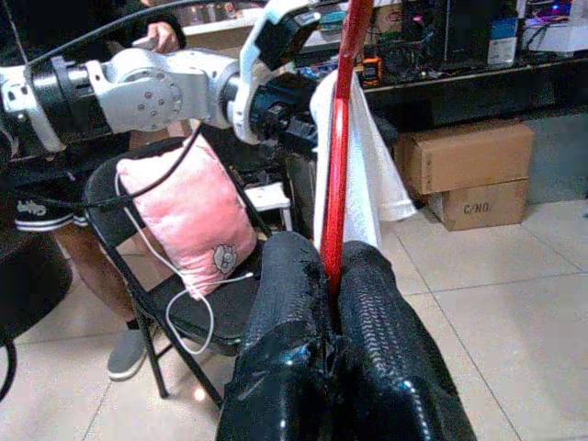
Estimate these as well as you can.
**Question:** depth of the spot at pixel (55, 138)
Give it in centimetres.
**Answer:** ~29.8 cm

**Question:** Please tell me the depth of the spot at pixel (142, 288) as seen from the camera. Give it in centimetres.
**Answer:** ~85.7 cm

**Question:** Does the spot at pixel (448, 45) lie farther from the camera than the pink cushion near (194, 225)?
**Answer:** yes

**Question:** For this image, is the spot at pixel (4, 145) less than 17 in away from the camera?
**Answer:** yes

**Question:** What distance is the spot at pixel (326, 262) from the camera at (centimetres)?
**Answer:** ~8.7 cm

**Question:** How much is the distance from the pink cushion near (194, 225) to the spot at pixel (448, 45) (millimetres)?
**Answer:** ~1101 mm

